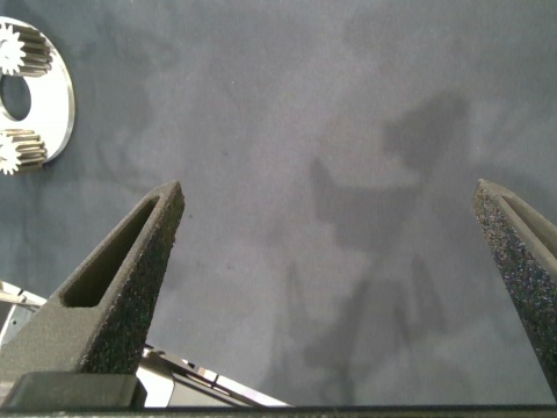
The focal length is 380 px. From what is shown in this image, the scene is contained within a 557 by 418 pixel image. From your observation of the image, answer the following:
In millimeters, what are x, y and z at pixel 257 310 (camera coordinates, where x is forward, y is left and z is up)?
(352, 20, -95)

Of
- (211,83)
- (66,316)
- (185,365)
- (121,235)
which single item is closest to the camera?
(66,316)

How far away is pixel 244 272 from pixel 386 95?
0.194m

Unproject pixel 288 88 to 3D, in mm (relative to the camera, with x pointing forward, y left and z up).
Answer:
(293, -8, 94)

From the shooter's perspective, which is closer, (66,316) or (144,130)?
(66,316)

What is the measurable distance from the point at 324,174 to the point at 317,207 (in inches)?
1.09

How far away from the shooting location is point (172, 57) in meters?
0.320

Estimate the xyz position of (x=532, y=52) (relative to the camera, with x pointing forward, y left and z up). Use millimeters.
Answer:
(235, -163, 101)

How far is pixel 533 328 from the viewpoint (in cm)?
9.1

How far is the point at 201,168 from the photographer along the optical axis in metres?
0.336

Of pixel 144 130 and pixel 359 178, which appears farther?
pixel 144 130

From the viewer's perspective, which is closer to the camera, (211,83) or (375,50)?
(375,50)

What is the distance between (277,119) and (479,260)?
189 mm

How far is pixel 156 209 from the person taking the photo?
0.358ft

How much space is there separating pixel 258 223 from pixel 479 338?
0.202 m

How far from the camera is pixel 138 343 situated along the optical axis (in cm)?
9.2

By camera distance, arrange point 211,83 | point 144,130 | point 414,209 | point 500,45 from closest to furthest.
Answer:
1. point 500,45
2. point 414,209
3. point 211,83
4. point 144,130

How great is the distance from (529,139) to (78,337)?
28.0cm

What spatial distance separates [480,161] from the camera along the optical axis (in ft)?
0.851

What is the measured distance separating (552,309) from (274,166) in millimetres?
246

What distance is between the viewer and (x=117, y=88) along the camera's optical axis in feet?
1.131

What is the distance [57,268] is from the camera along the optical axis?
42.6cm

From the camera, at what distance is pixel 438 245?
283mm
